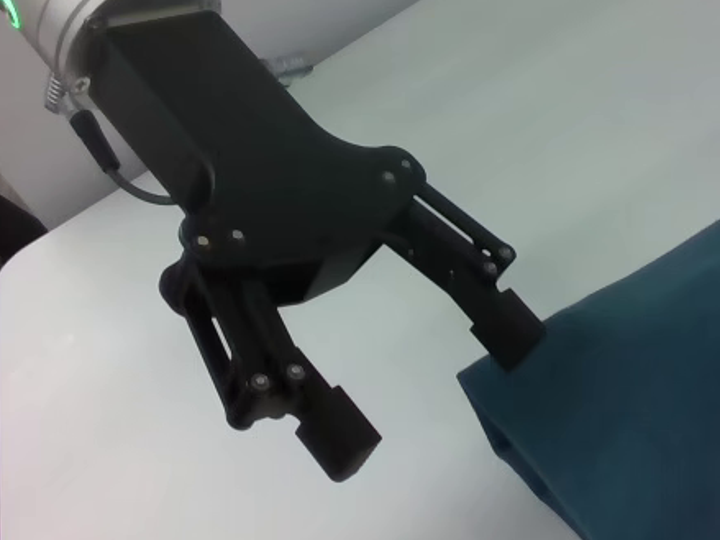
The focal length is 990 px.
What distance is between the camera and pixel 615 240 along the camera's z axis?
0.471 meters

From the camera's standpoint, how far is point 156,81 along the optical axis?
0.916 ft

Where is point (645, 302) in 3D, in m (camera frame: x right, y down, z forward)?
(0.123, 0.014, 0.422)

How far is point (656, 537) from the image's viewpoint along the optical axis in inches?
13.41

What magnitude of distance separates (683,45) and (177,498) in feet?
1.230

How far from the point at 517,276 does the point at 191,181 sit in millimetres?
245

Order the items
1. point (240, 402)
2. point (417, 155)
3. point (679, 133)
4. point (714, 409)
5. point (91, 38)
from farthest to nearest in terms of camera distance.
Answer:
point (417, 155) > point (679, 133) > point (714, 409) > point (91, 38) > point (240, 402)

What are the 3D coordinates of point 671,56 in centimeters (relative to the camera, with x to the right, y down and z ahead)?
(18.1, -12.4, 56.7)

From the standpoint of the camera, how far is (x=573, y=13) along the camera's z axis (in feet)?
2.173

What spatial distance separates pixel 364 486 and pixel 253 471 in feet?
0.218

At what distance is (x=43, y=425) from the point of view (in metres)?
0.591

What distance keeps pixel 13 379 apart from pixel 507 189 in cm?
33.5

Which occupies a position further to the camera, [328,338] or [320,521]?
[328,338]

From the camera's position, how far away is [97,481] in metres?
0.526

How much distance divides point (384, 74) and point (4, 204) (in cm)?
128.7

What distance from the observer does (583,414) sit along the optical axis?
380mm

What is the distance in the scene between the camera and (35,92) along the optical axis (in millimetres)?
768

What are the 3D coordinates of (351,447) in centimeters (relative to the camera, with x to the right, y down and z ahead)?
(-0.2, 4.3, 24.3)

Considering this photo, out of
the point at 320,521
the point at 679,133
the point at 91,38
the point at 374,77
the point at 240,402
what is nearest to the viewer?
the point at 240,402

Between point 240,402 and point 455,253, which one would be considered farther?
point 455,253

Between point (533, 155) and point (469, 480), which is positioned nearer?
point (469, 480)

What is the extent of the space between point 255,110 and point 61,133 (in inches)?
21.64

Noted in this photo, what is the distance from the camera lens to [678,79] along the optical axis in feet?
1.795
